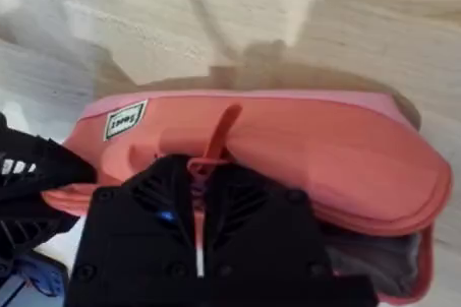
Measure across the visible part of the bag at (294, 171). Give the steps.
True size ≈ 22.1 cm
Opposite edges: (83, 112), (438, 212)
Size in pixels = √((438 - 83)² + (212 - 112)²) = 369 px
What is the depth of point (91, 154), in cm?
23.6
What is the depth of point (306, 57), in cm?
20.6
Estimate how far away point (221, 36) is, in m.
0.216
